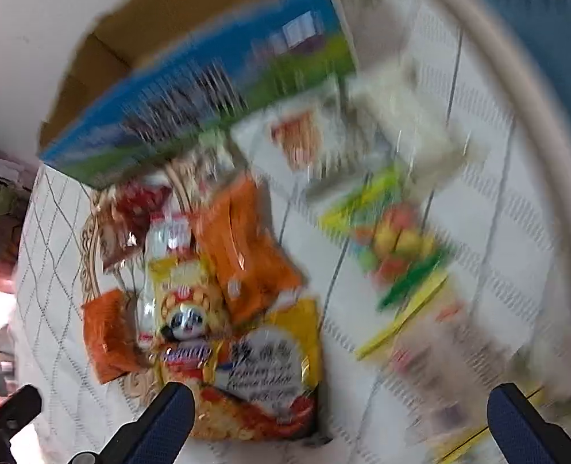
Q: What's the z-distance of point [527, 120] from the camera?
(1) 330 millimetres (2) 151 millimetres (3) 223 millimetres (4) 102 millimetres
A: 1
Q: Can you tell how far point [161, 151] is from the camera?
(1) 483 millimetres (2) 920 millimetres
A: 1
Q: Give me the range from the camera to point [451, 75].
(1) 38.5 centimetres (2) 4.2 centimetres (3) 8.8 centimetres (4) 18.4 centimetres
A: 1
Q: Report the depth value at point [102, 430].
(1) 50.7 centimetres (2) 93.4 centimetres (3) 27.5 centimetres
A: 1
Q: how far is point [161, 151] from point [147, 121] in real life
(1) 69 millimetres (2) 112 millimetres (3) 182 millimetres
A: 1
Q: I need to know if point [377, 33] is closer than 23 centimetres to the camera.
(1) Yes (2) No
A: 2
